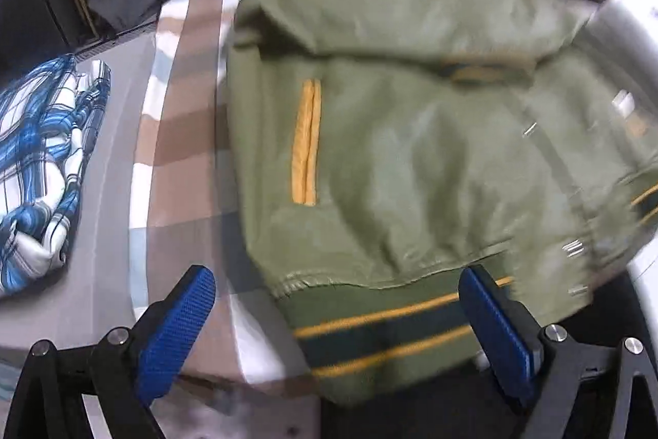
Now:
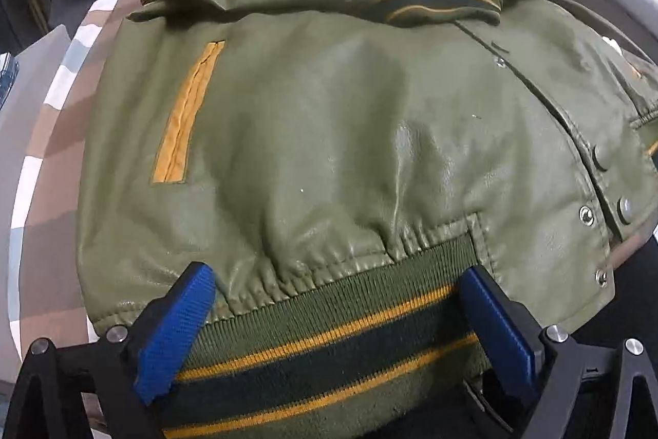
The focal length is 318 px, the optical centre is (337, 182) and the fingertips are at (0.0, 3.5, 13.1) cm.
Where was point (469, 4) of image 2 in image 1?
[509, 65]
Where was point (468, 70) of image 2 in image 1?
[507, 130]
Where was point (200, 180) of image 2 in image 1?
[329, 206]
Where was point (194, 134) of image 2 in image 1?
[318, 168]
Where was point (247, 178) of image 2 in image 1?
[364, 210]
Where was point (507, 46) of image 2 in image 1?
[537, 110]
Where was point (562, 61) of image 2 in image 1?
[578, 124]
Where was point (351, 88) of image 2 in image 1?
[426, 137]
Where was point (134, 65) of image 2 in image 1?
[252, 96]
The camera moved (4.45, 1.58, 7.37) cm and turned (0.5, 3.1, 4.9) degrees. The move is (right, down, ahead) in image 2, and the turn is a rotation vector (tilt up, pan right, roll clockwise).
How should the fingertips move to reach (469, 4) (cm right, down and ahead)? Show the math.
Same point in image 1: (509, 65)
Lens distortion: too large to triangulate
Depth by eye ≈ 24.1 cm
Right of the camera ≈ 12.2 cm
Down from the camera ≈ -16.4 cm
Offset = (right, down, depth) - fingertips = (12.2, -16.4, 24.1) - (0.0, 3.5, 13.1) = (12.2, -19.9, 11.0) cm
Between the fingers? no
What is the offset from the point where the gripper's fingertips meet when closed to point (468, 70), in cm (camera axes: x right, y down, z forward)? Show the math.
Same point in image 1: (507, 130)
Lens distortion: noticeable, but triangulation still works here
Corrected for the turn = (507, 130) rotated by (-0.5, -3.1, -4.9) degrees = (481, 121)
Disparity in y = 121 - 70 = 51 px
Pixels from centre = 121 - 182 = -61 px
Depth = (focal length × move down - pixels from centre × move ahead) / disparity = (318 × 1.58 - (-61) × 7.37) / 51 = (502.44 - (-449.57)) / 51 = 952.01 / 51 = 18.7 cm
Right of the camera ≈ 8.6 cm
Down from the camera ≈ -7.3 cm
Offset = (right, down, depth) - fingertips = (8.6, -7.3, 18.7) - (0.0, 3.5, 13.1) = (8.6, -10.8, 5.6) cm
Between the fingers? no
